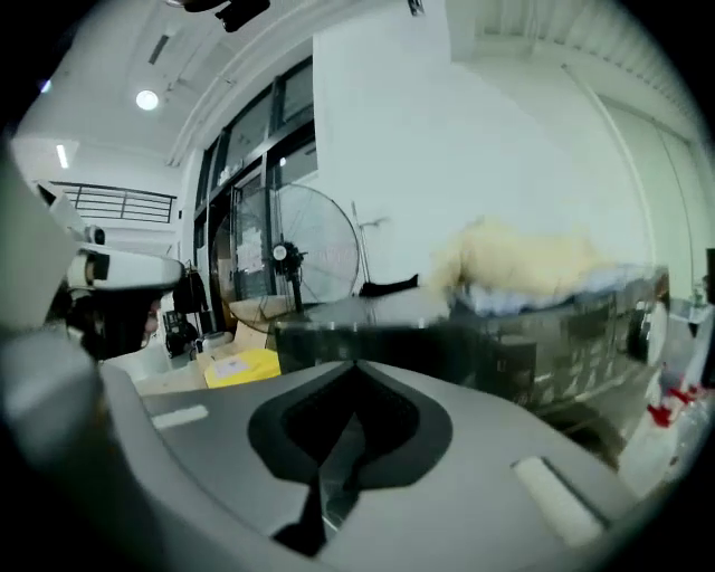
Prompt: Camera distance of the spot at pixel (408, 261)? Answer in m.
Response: 0.858 m.

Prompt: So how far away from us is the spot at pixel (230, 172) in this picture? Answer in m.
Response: Its depth is about 1.844 m.

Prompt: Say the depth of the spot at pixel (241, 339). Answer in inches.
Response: Estimated at 45.9 in.

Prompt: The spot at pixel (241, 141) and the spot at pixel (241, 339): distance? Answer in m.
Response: Approximately 3.139 m.

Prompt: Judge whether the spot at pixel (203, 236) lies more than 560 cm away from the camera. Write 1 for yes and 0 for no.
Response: 0

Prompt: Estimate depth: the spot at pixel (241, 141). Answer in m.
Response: Somewhere near 2.032 m.

